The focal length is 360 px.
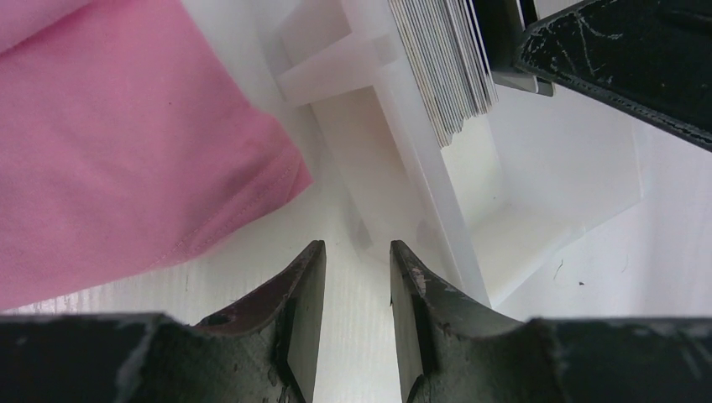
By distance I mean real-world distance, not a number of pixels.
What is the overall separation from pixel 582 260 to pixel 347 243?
0.21 metres

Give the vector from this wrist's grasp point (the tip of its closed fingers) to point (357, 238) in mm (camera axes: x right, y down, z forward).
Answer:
(0, 0, 37)

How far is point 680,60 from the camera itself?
8.9 centimetres

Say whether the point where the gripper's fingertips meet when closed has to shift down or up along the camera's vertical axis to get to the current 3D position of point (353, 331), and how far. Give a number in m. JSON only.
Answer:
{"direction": "down", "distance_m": 0.050}

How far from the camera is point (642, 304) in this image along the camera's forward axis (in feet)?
1.16

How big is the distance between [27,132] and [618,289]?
1.352 feet

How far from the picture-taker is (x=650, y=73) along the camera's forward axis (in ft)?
0.30

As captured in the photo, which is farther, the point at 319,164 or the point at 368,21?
the point at 319,164

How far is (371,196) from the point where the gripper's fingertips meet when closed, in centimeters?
2.4

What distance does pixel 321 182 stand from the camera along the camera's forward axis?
0.17 metres

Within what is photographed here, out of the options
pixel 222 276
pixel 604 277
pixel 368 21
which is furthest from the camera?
pixel 604 277

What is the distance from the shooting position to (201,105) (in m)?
0.14

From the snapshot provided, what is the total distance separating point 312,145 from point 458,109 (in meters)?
0.07

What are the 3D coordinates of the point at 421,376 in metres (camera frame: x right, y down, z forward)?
(0.012, 0.036, 0.074)

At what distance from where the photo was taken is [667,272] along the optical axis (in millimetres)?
369

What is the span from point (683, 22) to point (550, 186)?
0.14m

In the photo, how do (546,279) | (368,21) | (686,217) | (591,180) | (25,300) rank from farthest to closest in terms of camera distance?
(686,217)
(546,279)
(591,180)
(25,300)
(368,21)

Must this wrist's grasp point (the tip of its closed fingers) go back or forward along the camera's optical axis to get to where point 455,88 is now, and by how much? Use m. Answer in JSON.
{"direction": "back", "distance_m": 0.030}

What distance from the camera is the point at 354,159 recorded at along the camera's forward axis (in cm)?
15.3

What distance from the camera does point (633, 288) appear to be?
1.112ft

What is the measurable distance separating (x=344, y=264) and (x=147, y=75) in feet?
0.39

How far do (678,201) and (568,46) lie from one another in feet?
1.22

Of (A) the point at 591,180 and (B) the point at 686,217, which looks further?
(B) the point at 686,217

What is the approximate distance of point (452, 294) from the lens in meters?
0.09

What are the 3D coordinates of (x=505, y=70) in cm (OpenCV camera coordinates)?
(5.0, -4.6, 12.6)

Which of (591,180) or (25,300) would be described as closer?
(25,300)

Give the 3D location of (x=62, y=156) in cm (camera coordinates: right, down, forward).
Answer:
(-10.1, -1.6, 12.1)
